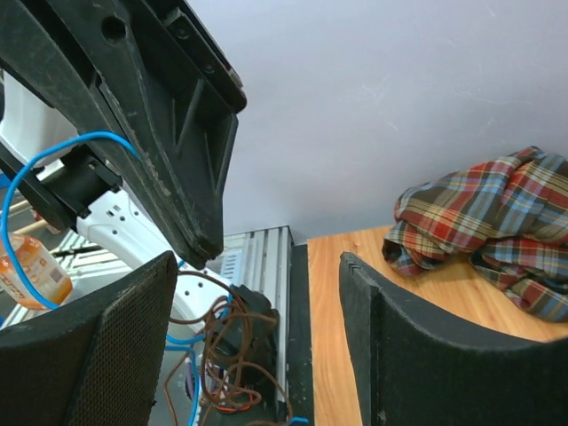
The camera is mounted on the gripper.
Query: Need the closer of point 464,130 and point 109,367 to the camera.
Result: point 109,367
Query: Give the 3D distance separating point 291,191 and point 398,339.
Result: That's roughly 25.8 in.
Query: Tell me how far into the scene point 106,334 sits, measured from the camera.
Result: It's 3.3 in away.
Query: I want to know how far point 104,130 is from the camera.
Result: Roughly 5.1 in.
